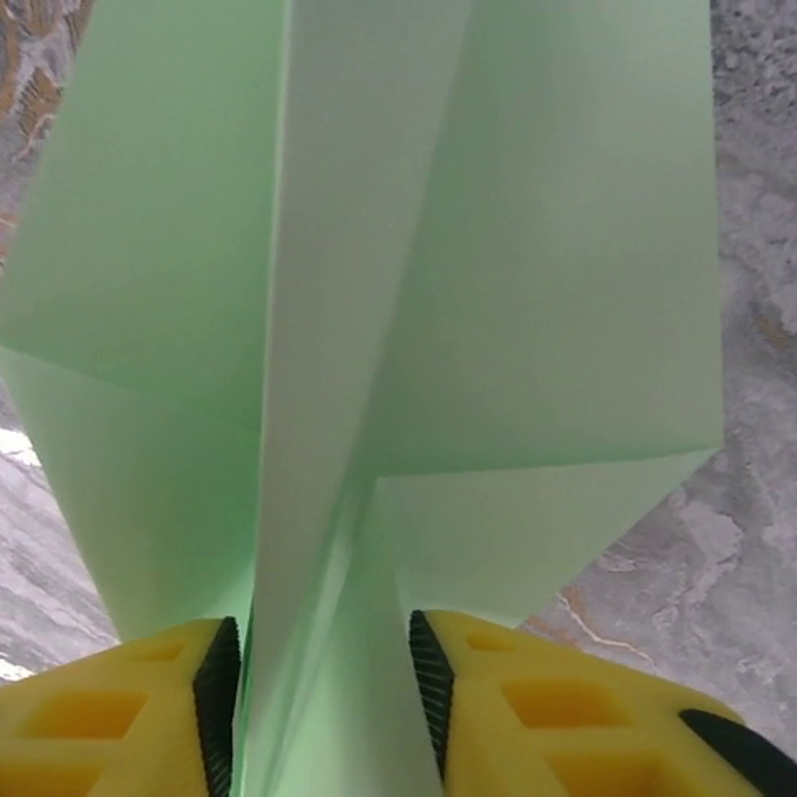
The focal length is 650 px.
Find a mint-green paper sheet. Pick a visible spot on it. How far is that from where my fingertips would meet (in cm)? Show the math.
Where the fingertips would meet: pixel (325, 644), depth ~ 9.3 cm
Mint-green paper sheet: pixel (354, 324), depth ~ 9.6 cm
Forward = object depth - fingertip depth = 9.6 - 9.3 = 0.3 cm
Right of the fingertips ~ 0.4 cm
Down from the fingertips ~ -4.6 cm
Straight-line distance = sqrt(forward**2 + right**2 + down**2) = sqrt(0.3**2 + 0.4**2 + (-4.6)**2) = 4.6 cm
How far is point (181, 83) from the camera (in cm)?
9.7
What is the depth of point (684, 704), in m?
0.06
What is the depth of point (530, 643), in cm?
7.8
